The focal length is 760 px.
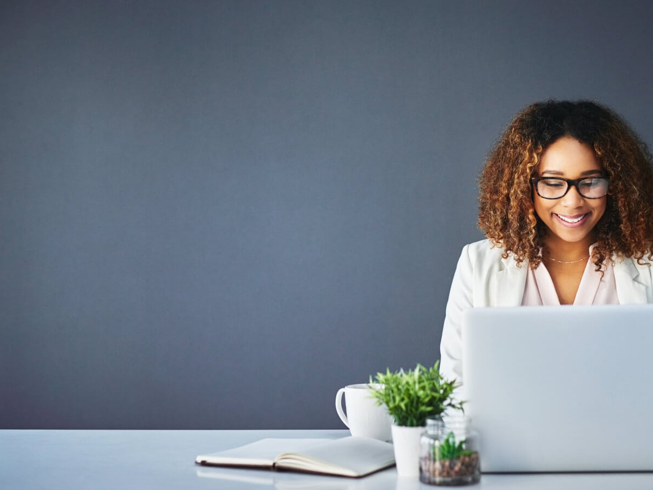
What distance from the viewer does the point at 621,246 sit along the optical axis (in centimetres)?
191

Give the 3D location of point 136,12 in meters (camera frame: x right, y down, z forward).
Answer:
(-0.87, -1.07, 3.53)

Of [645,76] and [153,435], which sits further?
[645,76]

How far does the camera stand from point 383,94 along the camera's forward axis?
11.2 feet

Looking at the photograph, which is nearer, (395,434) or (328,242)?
(395,434)

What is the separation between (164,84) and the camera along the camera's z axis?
11.5 feet

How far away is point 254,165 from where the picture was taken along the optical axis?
11.4 feet

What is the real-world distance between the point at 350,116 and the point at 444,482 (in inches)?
102

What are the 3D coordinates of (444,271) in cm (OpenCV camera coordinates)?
(52, 12, 333)

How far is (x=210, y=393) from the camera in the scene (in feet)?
11.2

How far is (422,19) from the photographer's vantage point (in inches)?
134

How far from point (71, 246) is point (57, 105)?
0.65 meters

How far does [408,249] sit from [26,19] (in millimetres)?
2048

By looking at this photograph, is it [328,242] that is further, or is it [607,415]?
[328,242]

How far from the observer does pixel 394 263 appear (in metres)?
3.36

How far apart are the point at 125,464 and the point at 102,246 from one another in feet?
7.89

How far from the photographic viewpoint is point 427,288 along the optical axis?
131 inches

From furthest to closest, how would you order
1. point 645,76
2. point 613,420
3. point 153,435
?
1. point 645,76
2. point 153,435
3. point 613,420

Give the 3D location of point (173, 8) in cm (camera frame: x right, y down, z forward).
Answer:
(-70, -108, 352)

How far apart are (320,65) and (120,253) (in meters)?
1.24

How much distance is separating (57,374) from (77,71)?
1.38m

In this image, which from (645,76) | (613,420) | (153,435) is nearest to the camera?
(613,420)

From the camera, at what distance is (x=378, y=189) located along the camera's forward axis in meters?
3.40
